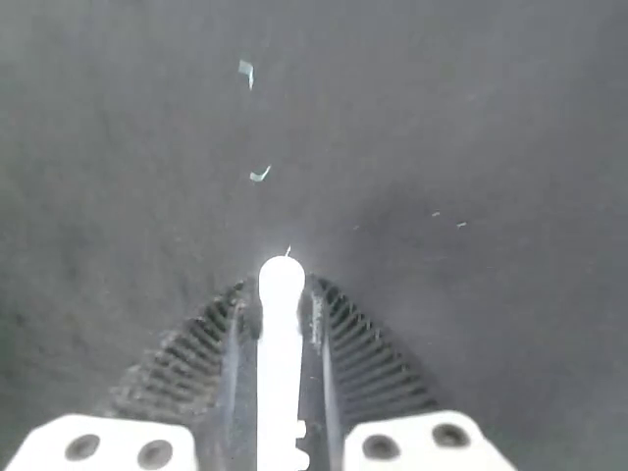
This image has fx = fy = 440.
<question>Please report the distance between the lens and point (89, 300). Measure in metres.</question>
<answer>About 0.168 metres.</answer>
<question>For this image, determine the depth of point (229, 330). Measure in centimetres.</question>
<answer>Around 10.7 centimetres.</answer>
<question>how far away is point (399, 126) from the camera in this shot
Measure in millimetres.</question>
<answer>Somewhere near 163 millimetres.</answer>
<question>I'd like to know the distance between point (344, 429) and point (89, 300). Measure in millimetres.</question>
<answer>It's about 125 millimetres.</answer>
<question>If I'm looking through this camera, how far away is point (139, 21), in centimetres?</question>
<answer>Roughly 15.1 centimetres from the viewpoint.</answer>
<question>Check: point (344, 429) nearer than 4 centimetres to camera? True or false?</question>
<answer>False</answer>
